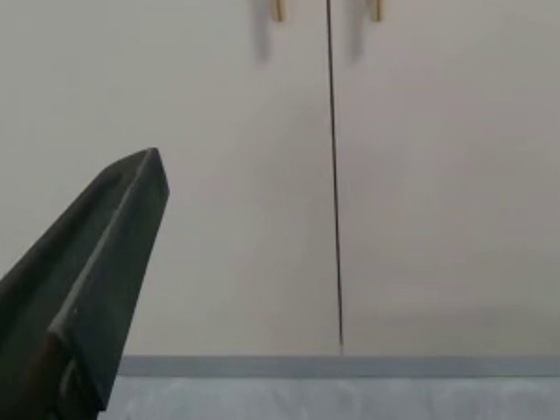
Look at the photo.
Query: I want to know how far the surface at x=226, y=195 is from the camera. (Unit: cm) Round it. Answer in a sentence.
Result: The camera is 61 cm from the surface at x=226, y=195.
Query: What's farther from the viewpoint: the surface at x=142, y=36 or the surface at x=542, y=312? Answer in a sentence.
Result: The surface at x=542, y=312 sits farther back.
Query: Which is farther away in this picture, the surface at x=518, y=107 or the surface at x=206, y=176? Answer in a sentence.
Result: The surface at x=206, y=176 sits farther back.
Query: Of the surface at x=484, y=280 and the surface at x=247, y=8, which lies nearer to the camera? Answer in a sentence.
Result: Pretty sure it's the surface at x=247, y=8.
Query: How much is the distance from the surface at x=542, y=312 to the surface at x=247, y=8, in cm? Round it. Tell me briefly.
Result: roughly 46 cm
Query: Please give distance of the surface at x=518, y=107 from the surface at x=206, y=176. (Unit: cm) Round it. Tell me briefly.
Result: roughly 30 cm
